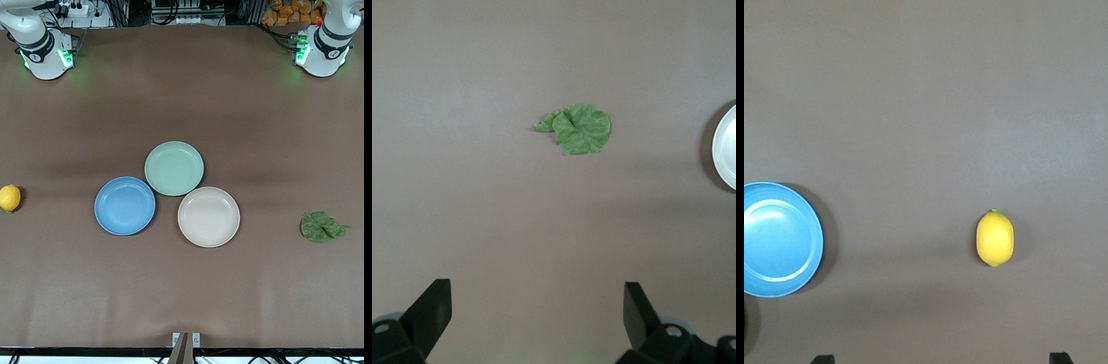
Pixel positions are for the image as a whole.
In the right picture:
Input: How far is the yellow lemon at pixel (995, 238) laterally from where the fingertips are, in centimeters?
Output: 5.8 to the right
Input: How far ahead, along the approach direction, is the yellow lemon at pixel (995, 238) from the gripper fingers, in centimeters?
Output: 40.5
